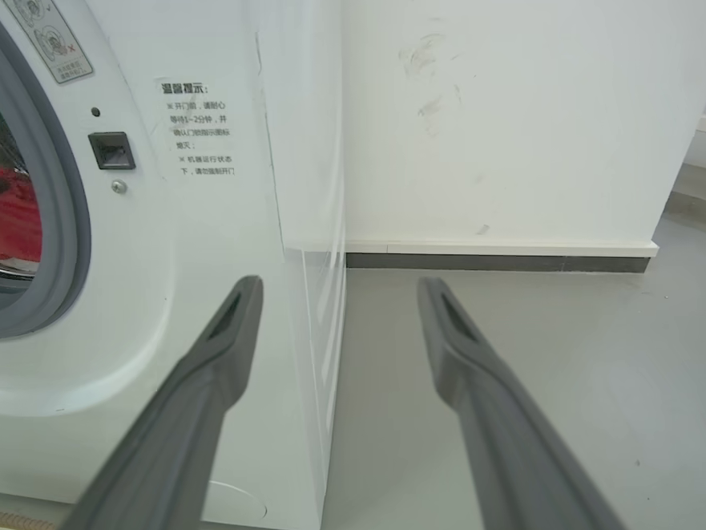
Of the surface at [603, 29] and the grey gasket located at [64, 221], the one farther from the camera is the surface at [603, 29].
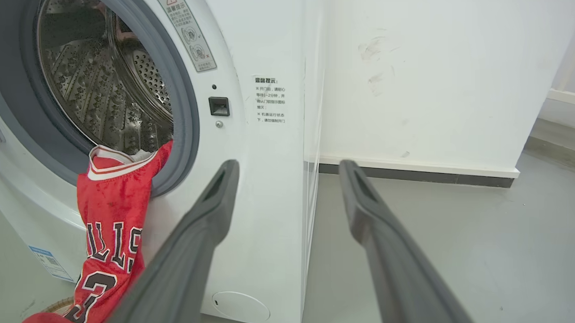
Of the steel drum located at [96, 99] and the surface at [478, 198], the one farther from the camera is the surface at [478, 198].
